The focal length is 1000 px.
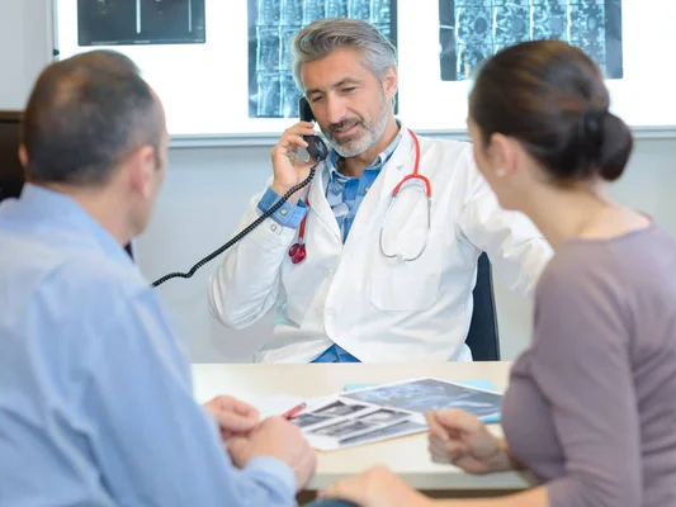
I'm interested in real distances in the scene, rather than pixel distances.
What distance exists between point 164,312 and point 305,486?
1.34 ft

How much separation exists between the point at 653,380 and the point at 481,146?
1.32 ft

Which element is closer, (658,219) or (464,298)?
(464,298)

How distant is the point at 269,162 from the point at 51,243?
217 cm

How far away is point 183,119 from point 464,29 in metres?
0.93

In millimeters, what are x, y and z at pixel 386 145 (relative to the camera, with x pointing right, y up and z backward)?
(121, 271, -2507)

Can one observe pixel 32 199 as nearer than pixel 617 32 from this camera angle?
Yes

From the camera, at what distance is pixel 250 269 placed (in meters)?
2.41

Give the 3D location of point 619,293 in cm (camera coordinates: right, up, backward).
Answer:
(32, -5, -115)

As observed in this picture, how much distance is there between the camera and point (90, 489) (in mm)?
1025

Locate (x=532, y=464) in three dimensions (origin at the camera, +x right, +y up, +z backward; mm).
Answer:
(256, -279, -1320)

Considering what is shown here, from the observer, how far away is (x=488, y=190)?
93.1 inches

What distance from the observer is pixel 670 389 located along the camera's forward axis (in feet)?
3.87

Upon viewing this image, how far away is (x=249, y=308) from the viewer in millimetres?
2474

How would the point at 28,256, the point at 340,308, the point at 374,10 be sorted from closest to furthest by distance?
the point at 28,256 < the point at 340,308 < the point at 374,10

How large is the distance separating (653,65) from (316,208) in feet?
4.44

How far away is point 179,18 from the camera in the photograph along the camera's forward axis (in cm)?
314

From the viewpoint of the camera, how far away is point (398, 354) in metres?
2.32

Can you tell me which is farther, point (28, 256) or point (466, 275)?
point (466, 275)

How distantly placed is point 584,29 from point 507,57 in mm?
1935

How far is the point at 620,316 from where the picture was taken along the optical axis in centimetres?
115

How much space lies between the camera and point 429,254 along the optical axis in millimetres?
2343

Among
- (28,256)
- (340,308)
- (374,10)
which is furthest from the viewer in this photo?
(374,10)
